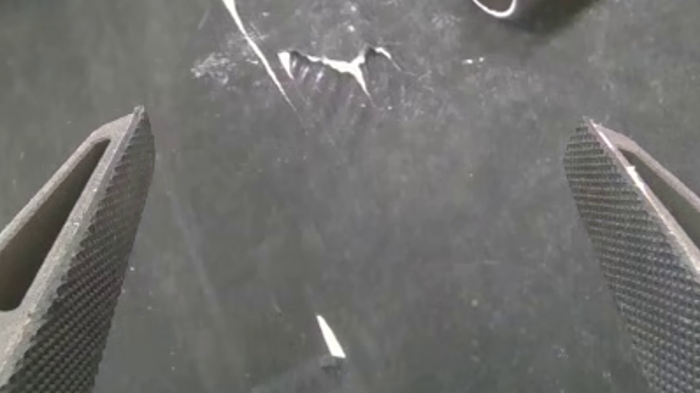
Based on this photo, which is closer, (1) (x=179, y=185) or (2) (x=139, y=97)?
(1) (x=179, y=185)

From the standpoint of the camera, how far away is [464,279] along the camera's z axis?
25.2 cm

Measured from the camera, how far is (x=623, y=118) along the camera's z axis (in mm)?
252

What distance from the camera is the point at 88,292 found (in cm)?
8.9

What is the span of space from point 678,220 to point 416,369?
166 mm

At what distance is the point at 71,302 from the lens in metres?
0.082

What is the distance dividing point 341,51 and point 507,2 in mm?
88

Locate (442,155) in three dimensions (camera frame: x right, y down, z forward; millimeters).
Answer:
(44, -20, 272)

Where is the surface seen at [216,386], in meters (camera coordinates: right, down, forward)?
(-0.063, 0.089, 0.269)

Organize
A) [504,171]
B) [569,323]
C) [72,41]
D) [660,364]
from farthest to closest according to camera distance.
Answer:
[72,41]
[504,171]
[569,323]
[660,364]

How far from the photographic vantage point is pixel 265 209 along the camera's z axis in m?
0.290

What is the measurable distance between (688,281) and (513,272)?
16.4 centimetres

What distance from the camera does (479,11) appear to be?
28.9 centimetres

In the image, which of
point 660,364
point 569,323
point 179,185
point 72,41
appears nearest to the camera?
point 660,364

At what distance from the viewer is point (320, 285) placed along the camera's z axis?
0.886 feet

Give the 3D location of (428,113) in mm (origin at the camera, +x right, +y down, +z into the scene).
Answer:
(38, -41, 280)

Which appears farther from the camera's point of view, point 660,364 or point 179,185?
point 179,185

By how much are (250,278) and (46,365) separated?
0.207m

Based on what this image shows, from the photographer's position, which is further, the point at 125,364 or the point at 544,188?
the point at 125,364

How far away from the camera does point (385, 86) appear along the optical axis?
292 mm

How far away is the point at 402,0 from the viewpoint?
0.305 metres

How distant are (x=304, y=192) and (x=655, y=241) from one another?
20.6 cm

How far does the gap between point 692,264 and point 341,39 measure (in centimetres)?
24.9
